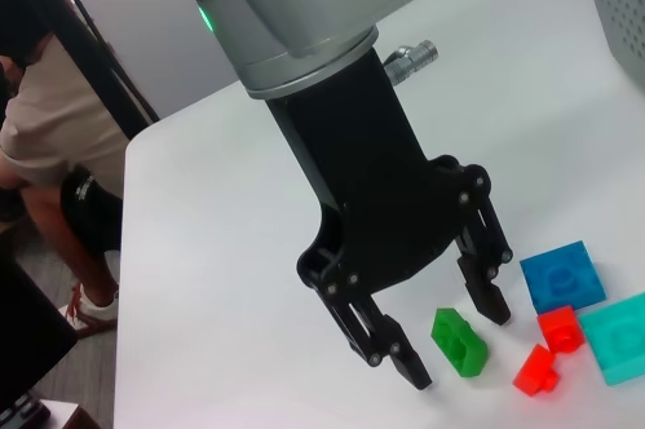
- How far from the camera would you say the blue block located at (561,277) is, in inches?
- 14.4 in from the camera.
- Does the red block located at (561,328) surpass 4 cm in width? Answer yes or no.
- no
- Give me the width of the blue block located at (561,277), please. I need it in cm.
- Best guess: 3.1 cm.
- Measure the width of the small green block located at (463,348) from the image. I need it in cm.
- 1.7 cm
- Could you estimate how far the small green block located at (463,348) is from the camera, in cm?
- 35.6 cm or so.
